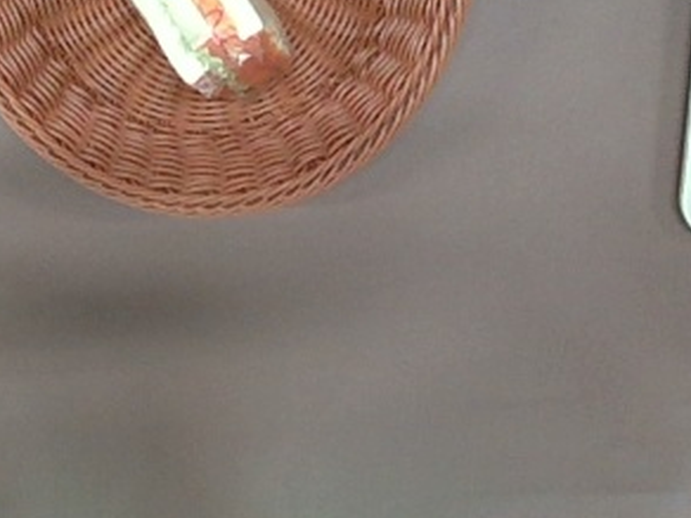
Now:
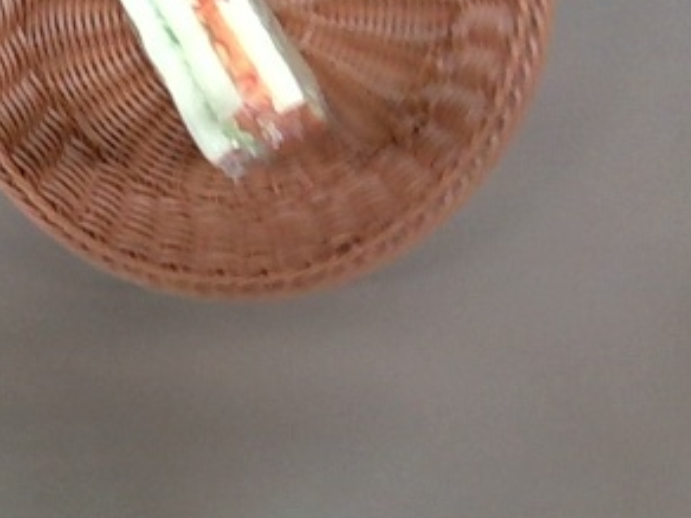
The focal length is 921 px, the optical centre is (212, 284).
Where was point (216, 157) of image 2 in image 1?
[193, 80]
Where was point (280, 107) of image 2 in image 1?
[243, 35]
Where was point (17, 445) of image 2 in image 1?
[37, 368]
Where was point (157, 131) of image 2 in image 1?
[145, 74]
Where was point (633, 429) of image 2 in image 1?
[583, 325]
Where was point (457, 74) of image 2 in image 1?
[401, 9]
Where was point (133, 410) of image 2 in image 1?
[138, 330]
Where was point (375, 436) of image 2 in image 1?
[353, 343]
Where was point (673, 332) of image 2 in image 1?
[612, 234]
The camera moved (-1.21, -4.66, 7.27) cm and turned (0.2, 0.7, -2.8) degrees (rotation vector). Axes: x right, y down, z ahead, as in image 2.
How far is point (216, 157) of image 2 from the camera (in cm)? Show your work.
Same point in image 1: (193, 80)
Lens distortion: small
Corrected for the turn = (193, 80) rotated by (-0.2, -0.7, 2.8) degrees = (192, 82)
Parallax in y = 82 - 157 = -75 px
Pixels from centre = 82 - 284 = -202 px
Depth = (focal length * move down - pixels from centre * move ahead) / parallax = (921 * (-4.66) - (-202) * 7.27) / (-75) = (-4291.86 - (-1468.54)) / (-75) = -2823.32 / (-75) = 37.6 cm
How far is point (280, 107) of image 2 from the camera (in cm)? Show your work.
Same point in image 1: (243, 35)
Lens distortion: small
Corrected for the turn = (243, 35) rotated by (-0.2, -0.7, 2.8) degrees = (244, 40)
Parallax in y = 40 - 107 = -67 px
Pixels from centre = 40 - 284 = -244 px
Depth = (focal length * move down - pixels from centre * move ahead) / parallax = (921 * (-4.66) - (-244) * 7.27) / (-67) = (-4291.86 - (-1773.88)) / (-67) = -2517.98 / (-67) = 37.6 cm
